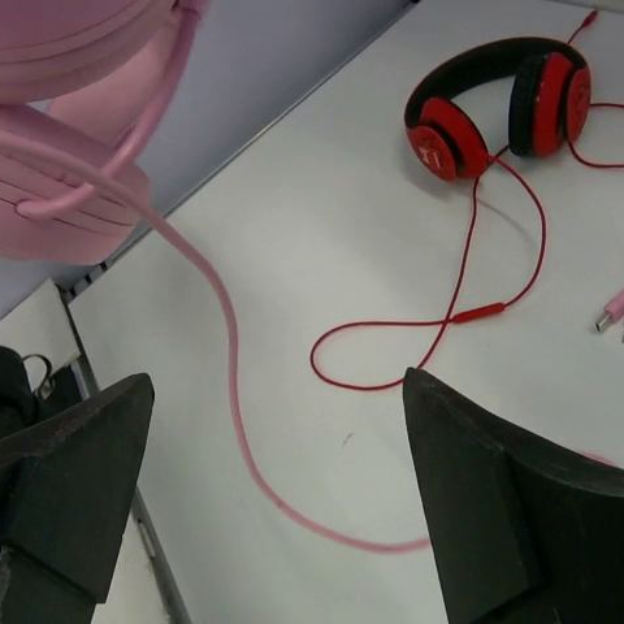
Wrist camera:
- What forward advance puts the fingertips level with the red-and-black headphones in centimetres? Leave out the unit.
= 32.8
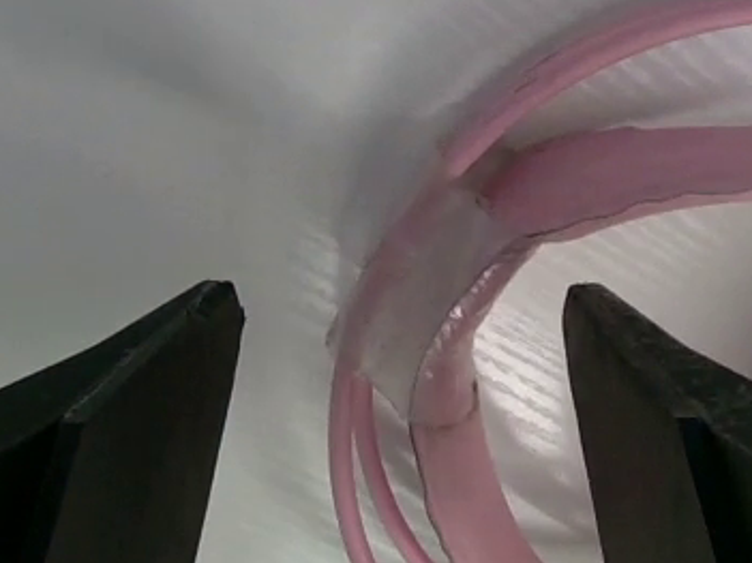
- What forward advance puts the fingertips level with the pink headband in centimetres? Leave out the unit.
= 0.8
